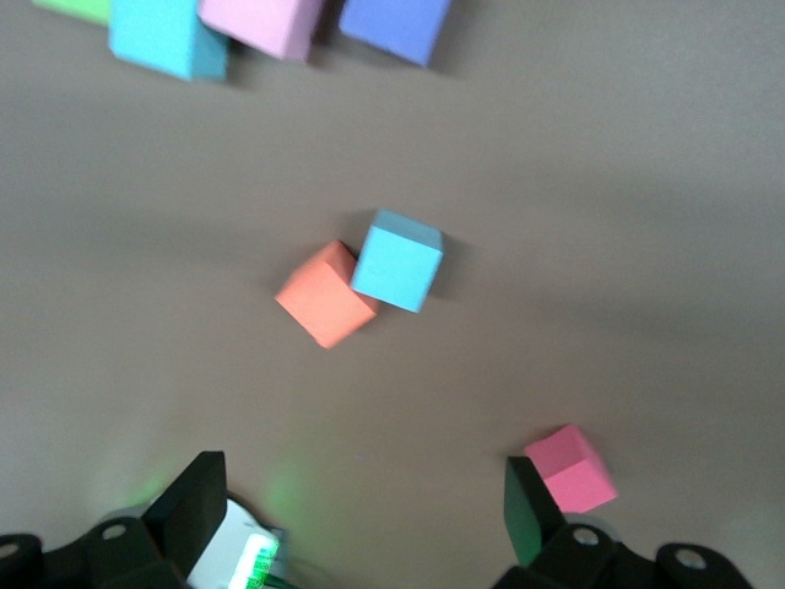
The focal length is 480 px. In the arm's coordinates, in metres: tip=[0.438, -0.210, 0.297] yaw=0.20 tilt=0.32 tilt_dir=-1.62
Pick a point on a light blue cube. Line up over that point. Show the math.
Light blue cube: at (399, 260)
Spot straight below the gripper: (406, 260)
Error right in the picture ≈ -0.005 m
Error up in the picture ≈ 0.000 m
Picture right, in the arm's axes = (cos(yaw), sin(yaw)) = (cos(0.20), sin(0.20)) = (0.980, 0.199)
Picture up, in the arm's axes = (-sin(yaw), cos(yaw)) = (-0.199, 0.980)
Move = error right × picture right + error up × picture up = -0.005 × (0.980, 0.199) + 0.000 × (-0.199, 0.980) = (-0.005, -0.001) m
New position = tip + move = (0.438, -0.210) + (-0.005, -0.001) = (0.433, -0.211) m
Length of the move = √((-0.005)² + (-0.001)²) = 0.005 m
Lined up already (within 0.02 m)? 0.005 < 0.02, so yes
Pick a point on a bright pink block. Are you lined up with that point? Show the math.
Bright pink block: at (570, 466)
Spot straight below the gripper: (406, 260)
Error right in the picture ≈ 0.160 m
Error up in the picture ≈ -0.214 m
Picture right, in the arm's axes = (cos(yaw), sin(yaw)) = (cos(0.20), sin(0.20)) = (0.980, 0.199)
Picture up, in the arm's axes = (-sin(yaw), cos(yaw)) = (-0.199, 0.980)
Move = error right × picture right + error up × picture up = 0.160 × (0.980, 0.199) + (-0.214) × (-0.199, 0.980) = (0.199, -0.178) m
New position = tip + move = (0.438, -0.210) + (0.199, -0.178) = (0.637, -0.388) m
Length of the move = √(0.199² + (-0.178)²) = 0.267 m
Lined up (within 0.02 m)? 0.267 ≥ 0.02, so no
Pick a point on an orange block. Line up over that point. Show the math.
Orange block: at (317, 295)
Spot straight below the gripper: (406, 260)
Error right in the picture ≈ -0.077 m
Error up in the picture ≈ -0.031 m
Picture right, in the arm's axes = (cos(yaw), sin(yaw)) = (cos(0.20), sin(0.20)) = (0.980, 0.199)
Picture up, in the arm's axes = (-sin(yaw), cos(yaw)) = (-0.199, 0.980)
Move = error right × picture right + error up × picture up = -0.077 × (0.980, 0.199) + (-0.031) × (-0.199, 0.980) = (-0.069, -0.046) m
New position = tip + move = (0.438, -0.210) + (-0.069, -0.046) = (0.369, -0.256) m
Length of the move = √((-0.069)² + (-0.046)²) = 0.083 m
Lined up already (within 0.02 m)? 0.083 ≥ 0.02, so no
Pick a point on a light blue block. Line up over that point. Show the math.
Light blue block: at (162, 36)
Spot straight below the gripper: (406, 260)
Error right in the picture ≈ -0.170 m
Error up in the picture ≈ 0.168 m
Picture right, in the arm's axes = (cos(yaw), sin(yaw)) = (cos(0.20), sin(0.20)) = (0.980, 0.199)
Picture up, in the arm's axes = (-sin(yaw), cos(yaw)) = (-0.199, 0.980)
Move = error right × picture right + error up × picture up = -0.170 × (0.980, 0.199) + 0.168 × (-0.199, 0.980) = (-0.200, 0.131) m
New position = tip + move = (0.438, -0.210) + (-0.200, 0.131) = (0.238, -0.079) m
Length of the move = √((-0.200)² + 0.131²) = 0.239 m
Lined up already (within 0.02 m)? 0.239 ≥ 0.02, so no
